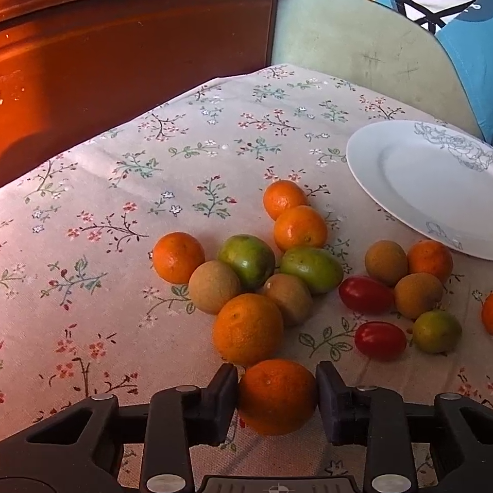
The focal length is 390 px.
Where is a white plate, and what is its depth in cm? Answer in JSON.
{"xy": [449, 188], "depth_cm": 31.3}
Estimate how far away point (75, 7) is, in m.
0.23
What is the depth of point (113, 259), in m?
0.23
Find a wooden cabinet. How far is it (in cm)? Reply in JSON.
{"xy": [73, 78], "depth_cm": 27.9}
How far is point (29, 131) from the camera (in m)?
0.27
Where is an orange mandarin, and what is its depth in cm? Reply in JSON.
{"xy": [277, 403], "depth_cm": 12.9}
